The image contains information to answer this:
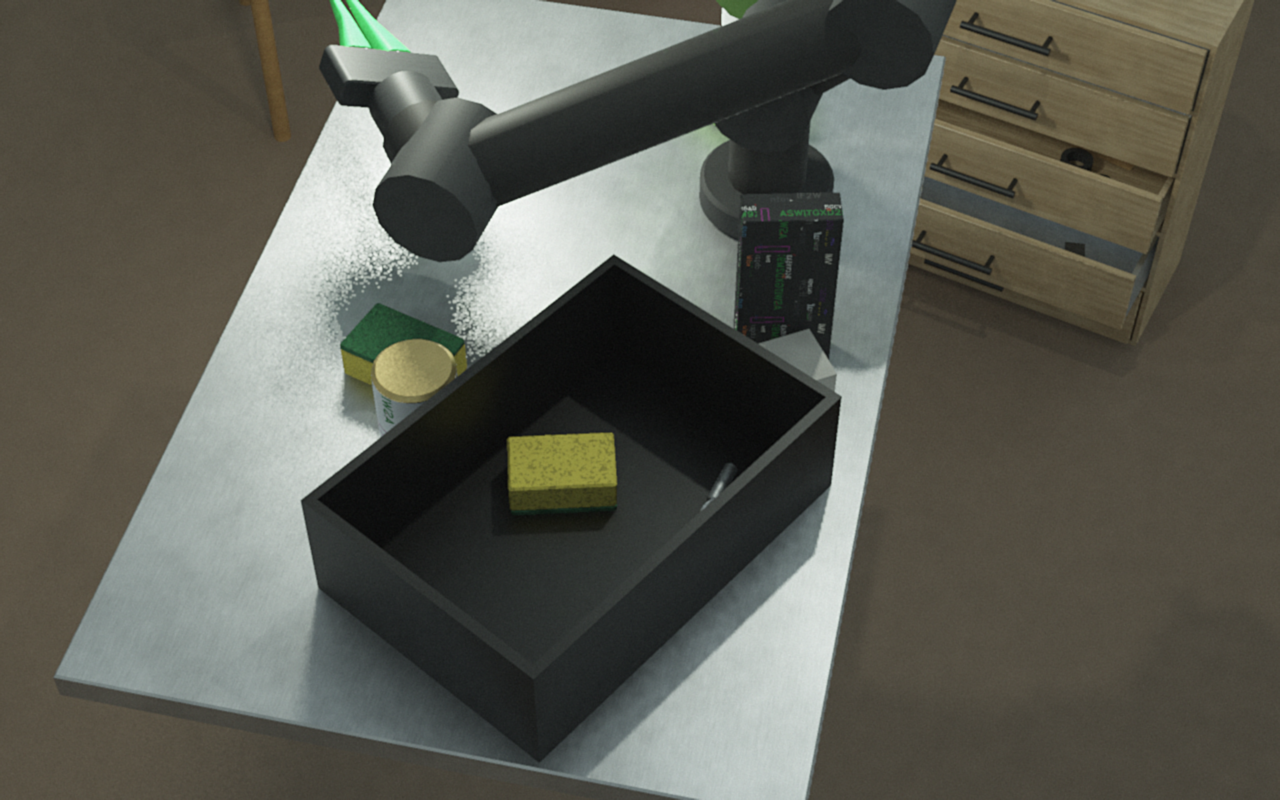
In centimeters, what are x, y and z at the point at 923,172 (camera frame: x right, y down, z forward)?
(29.2, -23.4, 206.0)

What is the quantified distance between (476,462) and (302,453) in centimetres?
16.0

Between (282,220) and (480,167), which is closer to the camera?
(480,167)

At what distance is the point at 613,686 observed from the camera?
1632 mm

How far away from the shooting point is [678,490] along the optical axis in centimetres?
177.6

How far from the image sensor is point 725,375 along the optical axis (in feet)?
5.840

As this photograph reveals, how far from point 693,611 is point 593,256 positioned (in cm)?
44.3

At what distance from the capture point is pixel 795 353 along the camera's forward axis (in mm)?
1808

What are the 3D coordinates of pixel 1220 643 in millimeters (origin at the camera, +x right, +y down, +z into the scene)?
(772, 324, 2658)

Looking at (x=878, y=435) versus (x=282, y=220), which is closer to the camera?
(x=282, y=220)

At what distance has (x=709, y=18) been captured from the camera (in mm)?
3539

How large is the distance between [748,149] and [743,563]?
442 millimetres

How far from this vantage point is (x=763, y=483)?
1658 millimetres

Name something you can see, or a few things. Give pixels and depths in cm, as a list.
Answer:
- box [788,265]: 177.6 cm

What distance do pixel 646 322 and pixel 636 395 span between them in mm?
74

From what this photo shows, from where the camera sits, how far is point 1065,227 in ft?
9.873

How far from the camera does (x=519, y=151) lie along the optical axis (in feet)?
5.865
